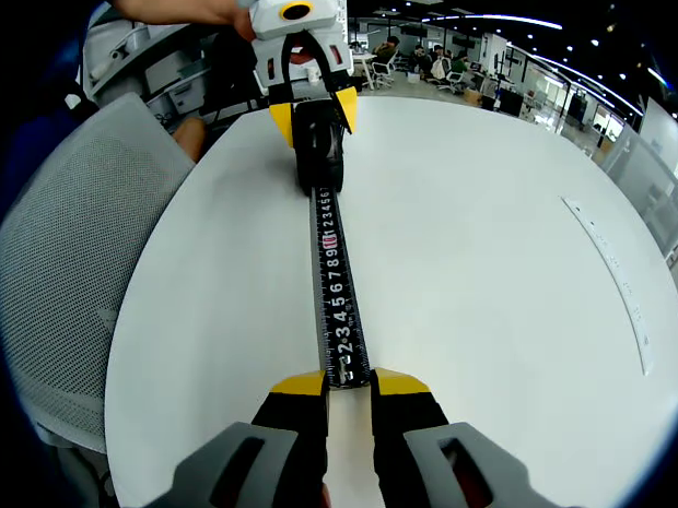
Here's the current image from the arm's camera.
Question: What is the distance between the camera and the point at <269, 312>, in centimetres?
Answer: 15.2 cm

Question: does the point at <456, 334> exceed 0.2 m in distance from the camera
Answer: No

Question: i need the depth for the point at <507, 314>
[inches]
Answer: 5.4 in

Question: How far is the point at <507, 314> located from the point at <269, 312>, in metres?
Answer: 0.175 m

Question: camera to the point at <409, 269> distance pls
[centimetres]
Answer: 16.8 cm

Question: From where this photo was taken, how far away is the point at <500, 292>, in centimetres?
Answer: 14.8 cm

